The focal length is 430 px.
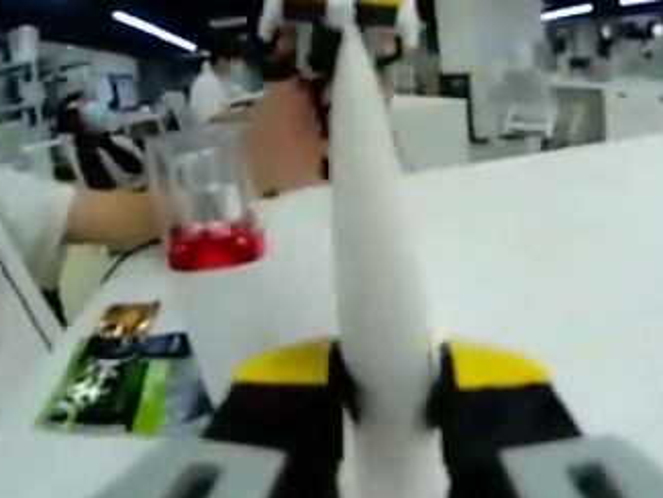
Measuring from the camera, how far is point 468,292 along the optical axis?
0.334 m

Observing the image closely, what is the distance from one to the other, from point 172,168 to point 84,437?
0.639 ft

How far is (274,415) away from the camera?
0.087 m

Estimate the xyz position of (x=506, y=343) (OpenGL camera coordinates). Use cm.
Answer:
(11.3, -6.7, -26.2)

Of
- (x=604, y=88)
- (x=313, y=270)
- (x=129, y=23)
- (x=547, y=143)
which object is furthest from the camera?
(x=129, y=23)

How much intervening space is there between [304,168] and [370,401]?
224 millimetres

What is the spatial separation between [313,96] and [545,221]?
0.314 m

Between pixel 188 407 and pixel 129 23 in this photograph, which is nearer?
pixel 188 407

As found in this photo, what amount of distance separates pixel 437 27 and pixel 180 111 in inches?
149.41

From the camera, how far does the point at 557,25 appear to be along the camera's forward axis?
447.0 cm

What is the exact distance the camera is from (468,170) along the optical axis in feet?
2.322

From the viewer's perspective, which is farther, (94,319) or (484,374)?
(94,319)

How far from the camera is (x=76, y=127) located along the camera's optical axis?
1590 millimetres

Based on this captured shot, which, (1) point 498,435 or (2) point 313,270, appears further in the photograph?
(2) point 313,270

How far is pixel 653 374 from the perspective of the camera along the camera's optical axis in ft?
0.624

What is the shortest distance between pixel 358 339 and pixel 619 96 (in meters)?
2.948

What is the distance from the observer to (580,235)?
0.387m

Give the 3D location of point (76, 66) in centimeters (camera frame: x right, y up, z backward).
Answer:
(-355.9, 219.8, -463.4)

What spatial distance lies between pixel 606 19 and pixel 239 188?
582.8 centimetres

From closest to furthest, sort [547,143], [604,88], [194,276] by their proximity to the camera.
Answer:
1. [194,276]
2. [604,88]
3. [547,143]

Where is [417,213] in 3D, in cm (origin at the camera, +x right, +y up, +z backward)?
(11.1, 4.6, -54.3)

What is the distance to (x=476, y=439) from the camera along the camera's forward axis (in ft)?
0.243

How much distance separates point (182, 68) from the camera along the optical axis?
5.496 metres
